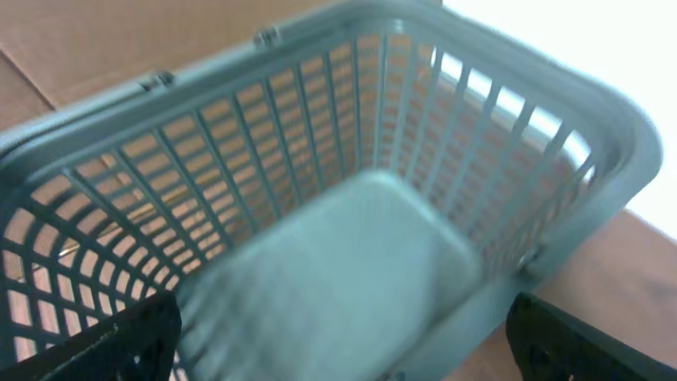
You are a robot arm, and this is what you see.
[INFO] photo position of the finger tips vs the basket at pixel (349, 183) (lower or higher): Lower.
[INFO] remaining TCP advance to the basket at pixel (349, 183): 39.8 cm.
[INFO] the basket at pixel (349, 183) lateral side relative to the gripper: Right.
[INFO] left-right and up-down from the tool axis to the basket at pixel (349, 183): 1.1 cm right, 14.6 cm down.
